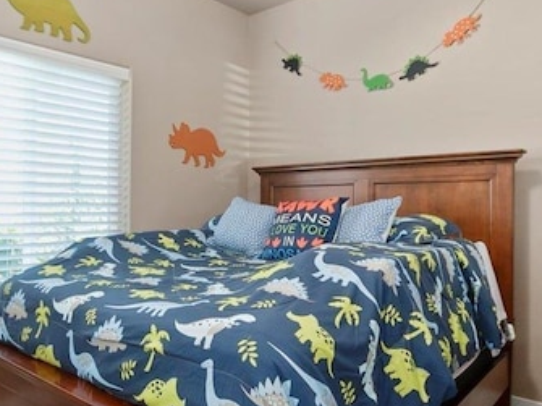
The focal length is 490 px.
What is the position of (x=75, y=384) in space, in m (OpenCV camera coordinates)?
(-0.61, 0.57, 1.46)

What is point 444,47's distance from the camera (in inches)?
123

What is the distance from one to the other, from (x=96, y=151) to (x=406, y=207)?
187 cm

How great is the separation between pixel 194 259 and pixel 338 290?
50.3 inches

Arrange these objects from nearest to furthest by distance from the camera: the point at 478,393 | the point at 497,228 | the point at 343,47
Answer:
the point at 478,393, the point at 497,228, the point at 343,47

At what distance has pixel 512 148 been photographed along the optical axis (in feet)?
9.52

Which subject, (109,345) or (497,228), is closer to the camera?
(109,345)

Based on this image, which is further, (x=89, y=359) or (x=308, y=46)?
(x=308, y=46)

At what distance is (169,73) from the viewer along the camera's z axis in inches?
129

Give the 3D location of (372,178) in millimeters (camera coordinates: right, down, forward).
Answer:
(599, -151, 3172)

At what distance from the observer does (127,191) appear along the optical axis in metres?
2.99

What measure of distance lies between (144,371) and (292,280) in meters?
0.48

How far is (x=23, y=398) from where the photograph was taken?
164cm

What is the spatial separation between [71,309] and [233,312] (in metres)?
0.60

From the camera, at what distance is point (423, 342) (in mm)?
1598

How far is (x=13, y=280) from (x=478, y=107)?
2.62m

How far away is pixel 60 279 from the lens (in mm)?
1818

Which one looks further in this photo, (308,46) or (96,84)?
(308,46)

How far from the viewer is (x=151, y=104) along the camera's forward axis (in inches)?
124

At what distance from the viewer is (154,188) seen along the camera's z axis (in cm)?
318

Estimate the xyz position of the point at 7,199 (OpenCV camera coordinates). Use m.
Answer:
(-1.39, -0.02, 2.38)

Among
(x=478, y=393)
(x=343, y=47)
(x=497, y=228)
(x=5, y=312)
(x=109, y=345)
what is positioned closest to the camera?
(x=109, y=345)

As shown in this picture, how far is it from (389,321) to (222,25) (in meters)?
2.90
